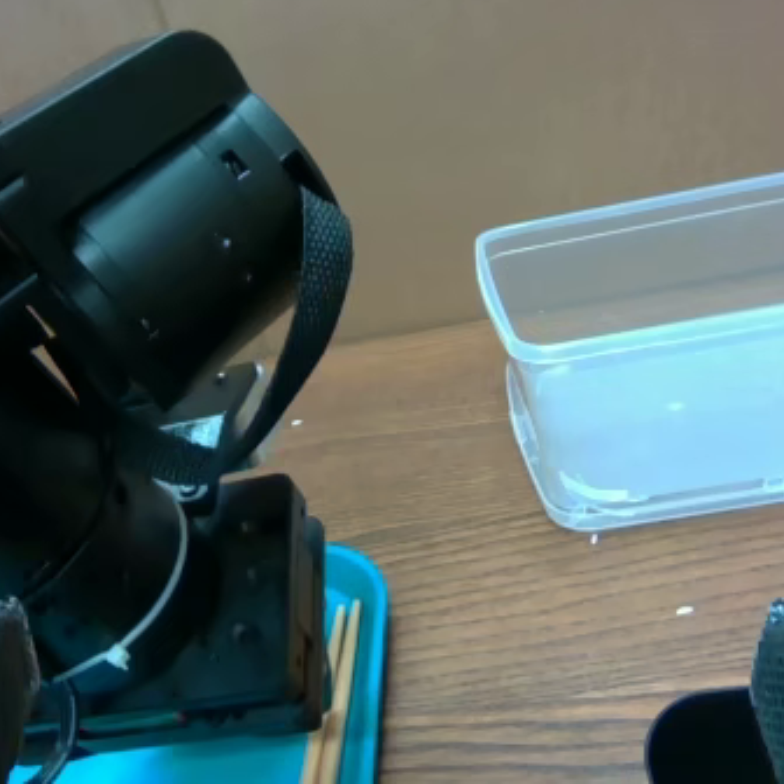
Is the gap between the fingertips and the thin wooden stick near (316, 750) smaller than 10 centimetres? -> Nope.
